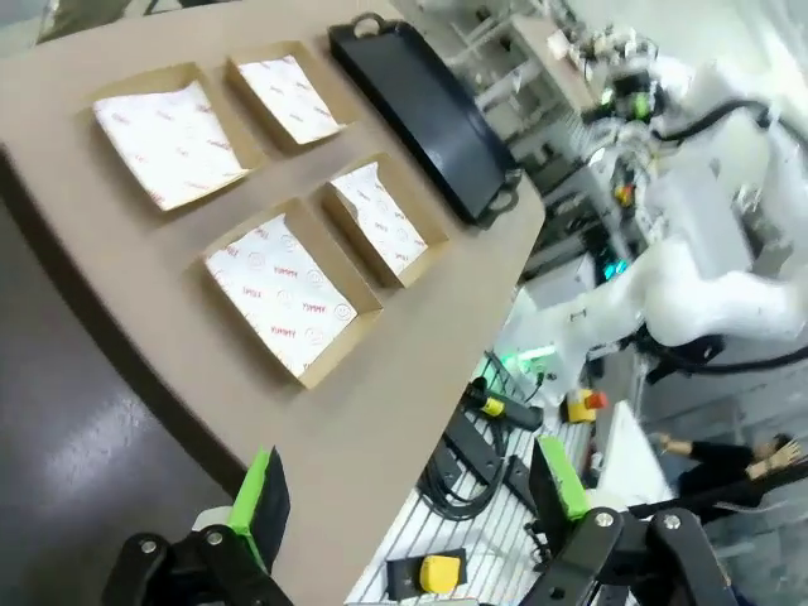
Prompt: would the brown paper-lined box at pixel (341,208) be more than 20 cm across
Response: no

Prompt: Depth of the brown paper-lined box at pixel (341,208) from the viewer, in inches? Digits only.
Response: 18.8

